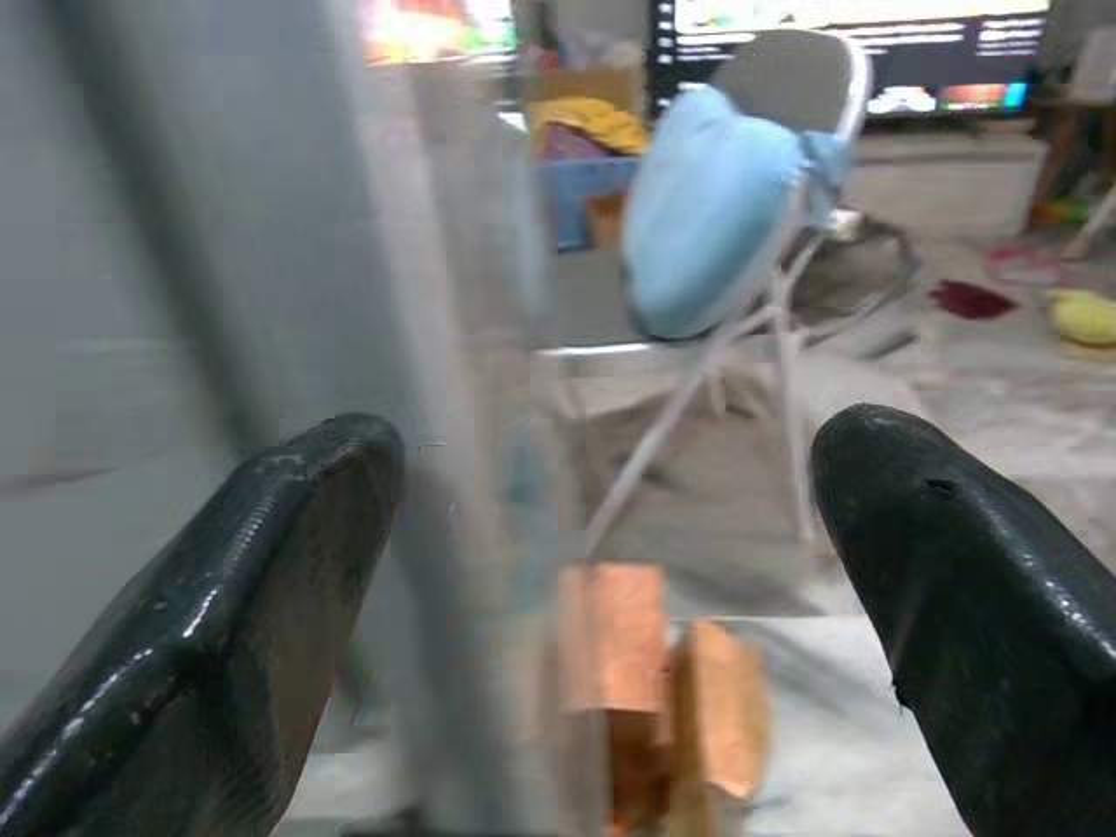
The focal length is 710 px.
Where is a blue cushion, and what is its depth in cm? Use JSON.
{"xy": [710, 196], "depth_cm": 87.9}
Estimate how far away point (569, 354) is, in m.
0.93
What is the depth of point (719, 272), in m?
0.85
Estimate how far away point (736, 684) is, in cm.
92.3
